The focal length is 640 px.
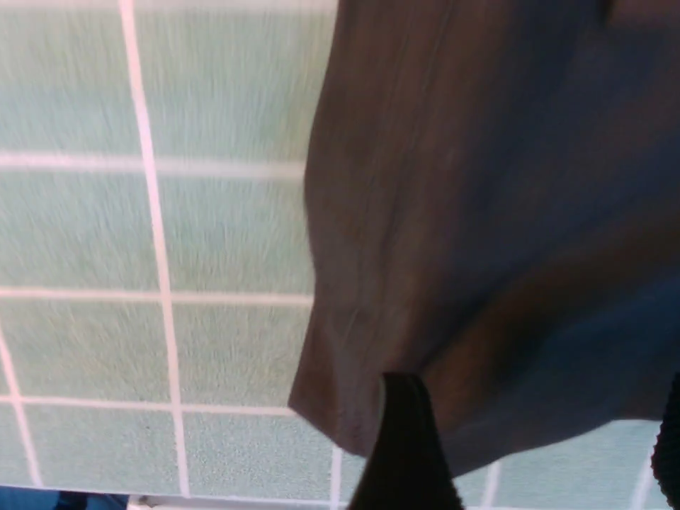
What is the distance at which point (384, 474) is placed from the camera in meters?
0.088

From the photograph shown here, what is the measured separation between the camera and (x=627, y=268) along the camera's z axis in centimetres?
15.6

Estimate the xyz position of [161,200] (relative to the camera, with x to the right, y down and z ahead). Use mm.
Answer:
(-43, -13, 153)

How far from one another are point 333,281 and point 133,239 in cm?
5.2

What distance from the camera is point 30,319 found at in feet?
0.560

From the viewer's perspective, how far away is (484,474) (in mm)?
201

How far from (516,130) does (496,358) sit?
0.061 metres

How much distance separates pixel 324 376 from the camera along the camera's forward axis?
0.180 metres

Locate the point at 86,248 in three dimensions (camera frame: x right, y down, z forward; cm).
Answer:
(-6.4, -0.2, 15.9)

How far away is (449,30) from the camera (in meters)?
0.129

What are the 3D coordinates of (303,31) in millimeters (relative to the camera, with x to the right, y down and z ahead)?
(-8, -46, 133)

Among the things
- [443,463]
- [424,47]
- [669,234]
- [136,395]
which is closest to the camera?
[443,463]

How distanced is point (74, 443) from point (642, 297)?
0.167 m

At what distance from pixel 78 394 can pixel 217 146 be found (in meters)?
0.092

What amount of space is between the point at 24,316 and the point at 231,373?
0.059 metres

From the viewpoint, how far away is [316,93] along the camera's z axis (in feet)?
0.459

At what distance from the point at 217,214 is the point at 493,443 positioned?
103 millimetres

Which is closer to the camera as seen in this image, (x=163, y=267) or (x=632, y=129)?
(x=632, y=129)

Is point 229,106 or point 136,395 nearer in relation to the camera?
point 229,106

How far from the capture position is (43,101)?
0.457 ft

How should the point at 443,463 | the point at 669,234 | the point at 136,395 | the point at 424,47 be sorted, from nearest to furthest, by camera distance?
the point at 443,463
the point at 424,47
the point at 669,234
the point at 136,395

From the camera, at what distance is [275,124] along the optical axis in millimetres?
143

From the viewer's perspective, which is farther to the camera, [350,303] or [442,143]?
[350,303]
